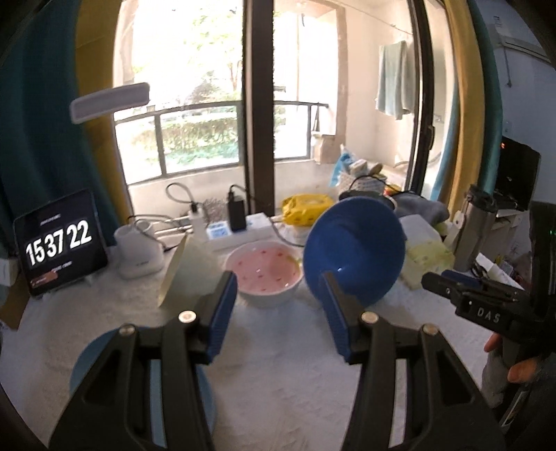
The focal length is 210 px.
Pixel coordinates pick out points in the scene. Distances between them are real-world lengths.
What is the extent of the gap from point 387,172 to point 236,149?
156.0 cm

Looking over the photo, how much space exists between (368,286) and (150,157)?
76.94 inches

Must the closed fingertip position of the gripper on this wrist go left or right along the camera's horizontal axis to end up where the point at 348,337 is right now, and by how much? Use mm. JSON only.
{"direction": "right", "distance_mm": 28}

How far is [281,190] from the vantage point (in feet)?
6.965

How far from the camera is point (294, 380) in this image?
200 mm

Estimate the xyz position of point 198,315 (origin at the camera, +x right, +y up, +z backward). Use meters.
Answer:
(-0.033, -0.038, -0.080)

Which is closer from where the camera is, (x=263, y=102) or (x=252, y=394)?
(x=252, y=394)

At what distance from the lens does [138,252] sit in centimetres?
36.2

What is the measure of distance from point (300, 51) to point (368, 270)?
7.683ft

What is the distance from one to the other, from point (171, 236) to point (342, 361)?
1.426ft

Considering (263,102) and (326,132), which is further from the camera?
(326,132)

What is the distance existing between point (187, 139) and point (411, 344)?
2.024 m

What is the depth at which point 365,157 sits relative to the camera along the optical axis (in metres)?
2.379

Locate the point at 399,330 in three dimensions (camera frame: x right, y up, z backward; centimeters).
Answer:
(5.2, -4.5, -7.1)

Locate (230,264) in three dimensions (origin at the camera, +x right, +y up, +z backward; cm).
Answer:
(-7.1, -6.2, -32.2)

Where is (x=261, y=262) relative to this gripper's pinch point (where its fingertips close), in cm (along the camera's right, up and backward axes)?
(-2.4, -2.9, -22.3)

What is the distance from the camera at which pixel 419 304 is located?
276 mm

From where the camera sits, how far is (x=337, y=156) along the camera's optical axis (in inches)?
88.34

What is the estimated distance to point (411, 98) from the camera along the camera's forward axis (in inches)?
47.40

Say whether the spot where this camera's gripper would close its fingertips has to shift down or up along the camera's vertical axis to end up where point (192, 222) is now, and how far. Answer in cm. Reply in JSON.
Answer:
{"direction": "up", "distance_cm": 3.7}

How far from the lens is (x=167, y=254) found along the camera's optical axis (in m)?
0.412

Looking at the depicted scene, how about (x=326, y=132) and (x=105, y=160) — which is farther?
(x=326, y=132)

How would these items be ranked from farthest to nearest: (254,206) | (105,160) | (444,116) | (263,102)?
(444,116) > (254,206) > (263,102) > (105,160)

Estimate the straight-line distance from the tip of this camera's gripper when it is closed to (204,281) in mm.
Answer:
159

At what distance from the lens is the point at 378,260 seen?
32.5 cm

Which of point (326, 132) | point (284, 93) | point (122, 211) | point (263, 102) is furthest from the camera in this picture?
point (326, 132)

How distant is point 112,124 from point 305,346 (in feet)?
1.669
